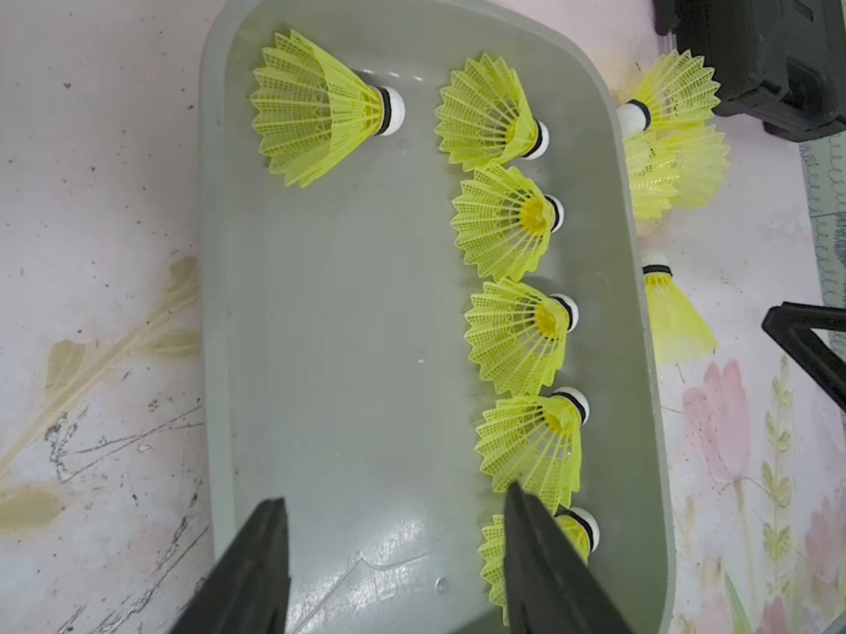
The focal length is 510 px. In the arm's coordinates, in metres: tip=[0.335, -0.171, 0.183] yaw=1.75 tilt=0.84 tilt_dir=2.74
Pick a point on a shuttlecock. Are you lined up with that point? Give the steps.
Shuttlecock: at (321, 109)
Going straight down, the gripper lands at: (214, 428)
Gap right in the image ≈ 0.029 m
Gap up in the image ≈ 0.134 m
Image right, in the arm's axes = (cos(yaw), sin(yaw)) = (cos(1.75), sin(1.75)) = (-0.178, 0.984)
Image up, in the arm's axes = (-sin(yaw), cos(yaw)) = (-0.984, -0.178)
Move = gap right × image right + gap up × image up = 0.029 × (-0.178, 0.984) + 0.134 × (-0.984, -0.178) = (-0.137, 0.005) m
New position = tip + move = (0.335, -0.171) + (-0.137, 0.005) = (0.198, -0.166) m
Distance to move = √((-0.137)² + 0.005²) = 0.137 m
Lined up (within 0.02 m)? 0.137 ≥ 0.02, so no
